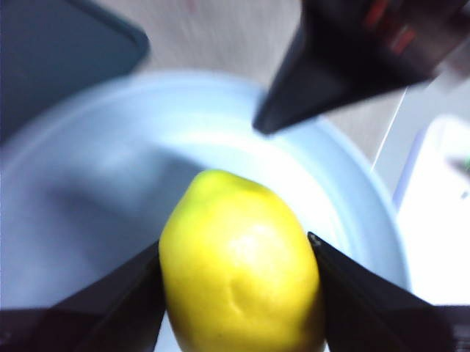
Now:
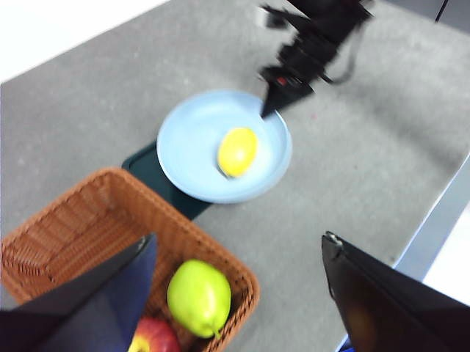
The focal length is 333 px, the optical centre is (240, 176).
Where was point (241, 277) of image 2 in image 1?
out of view
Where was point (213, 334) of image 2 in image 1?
out of view
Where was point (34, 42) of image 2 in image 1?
out of view
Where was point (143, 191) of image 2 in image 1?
out of view
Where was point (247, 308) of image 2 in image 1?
out of view
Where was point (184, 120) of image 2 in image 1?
out of view
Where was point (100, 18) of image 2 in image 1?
out of view
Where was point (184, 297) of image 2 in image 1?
out of view
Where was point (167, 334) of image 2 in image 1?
out of view
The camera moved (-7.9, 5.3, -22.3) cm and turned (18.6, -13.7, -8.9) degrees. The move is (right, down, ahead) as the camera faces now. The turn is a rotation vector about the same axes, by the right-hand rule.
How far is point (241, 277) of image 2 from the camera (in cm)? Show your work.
In image 1: out of view, so can't triangulate
Depth: about 39.2 cm
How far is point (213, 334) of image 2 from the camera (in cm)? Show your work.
In image 1: out of view, so can't triangulate
Depth: about 35.5 cm
